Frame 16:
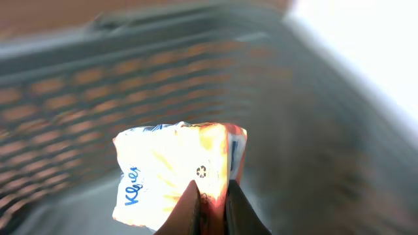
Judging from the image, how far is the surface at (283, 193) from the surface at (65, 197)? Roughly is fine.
About 350 mm
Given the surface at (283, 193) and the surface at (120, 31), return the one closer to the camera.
The surface at (120, 31)
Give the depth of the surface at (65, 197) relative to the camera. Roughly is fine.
About 336 mm
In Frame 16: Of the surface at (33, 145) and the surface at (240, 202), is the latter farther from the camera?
No
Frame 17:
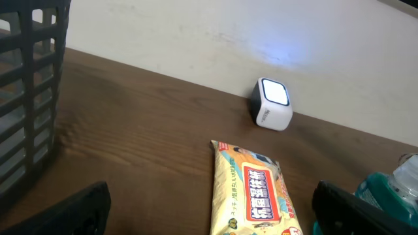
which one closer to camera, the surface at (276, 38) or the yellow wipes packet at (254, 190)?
The yellow wipes packet at (254, 190)
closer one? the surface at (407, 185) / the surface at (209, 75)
The surface at (407, 185)
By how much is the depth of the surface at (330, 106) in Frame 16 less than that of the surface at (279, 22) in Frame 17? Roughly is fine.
92 mm
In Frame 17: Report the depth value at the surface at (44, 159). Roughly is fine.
About 248 mm
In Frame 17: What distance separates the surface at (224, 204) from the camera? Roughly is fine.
About 257 mm
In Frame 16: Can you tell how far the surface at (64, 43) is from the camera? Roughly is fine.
About 267 mm
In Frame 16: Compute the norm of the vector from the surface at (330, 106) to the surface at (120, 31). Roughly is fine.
About 410 mm
